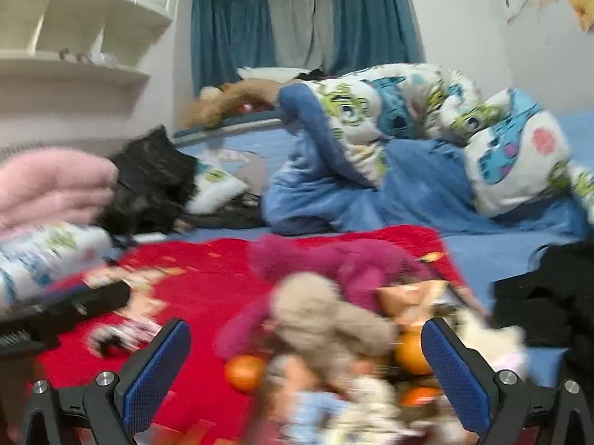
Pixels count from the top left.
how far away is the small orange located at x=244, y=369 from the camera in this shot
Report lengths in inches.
9.2 inches
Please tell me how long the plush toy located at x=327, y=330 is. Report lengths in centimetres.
8.8 centimetres
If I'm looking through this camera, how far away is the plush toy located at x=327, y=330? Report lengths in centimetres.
19.5 centimetres
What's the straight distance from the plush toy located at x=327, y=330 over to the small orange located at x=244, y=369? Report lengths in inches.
4.0 inches
